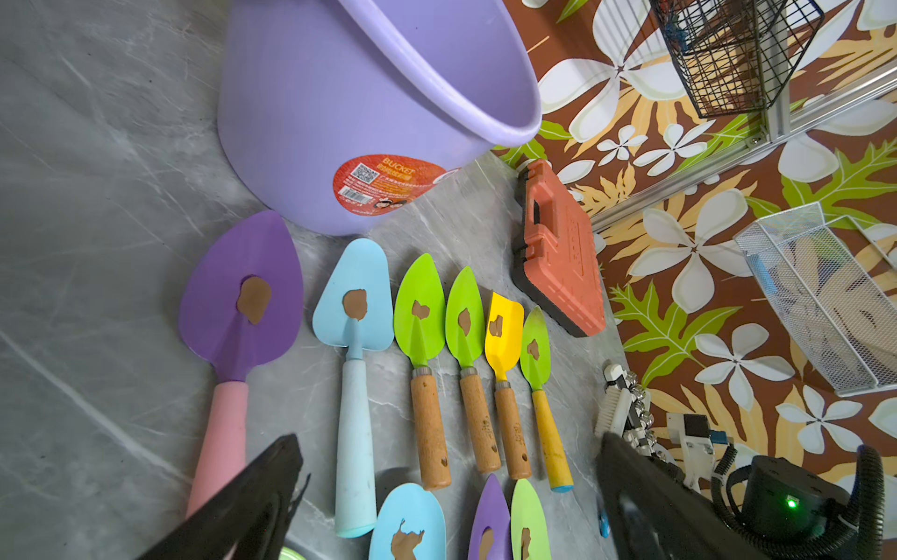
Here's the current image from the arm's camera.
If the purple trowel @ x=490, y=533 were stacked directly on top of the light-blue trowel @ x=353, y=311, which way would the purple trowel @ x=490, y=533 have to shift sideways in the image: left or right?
left
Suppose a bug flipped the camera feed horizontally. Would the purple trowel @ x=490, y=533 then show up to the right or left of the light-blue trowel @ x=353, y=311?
left
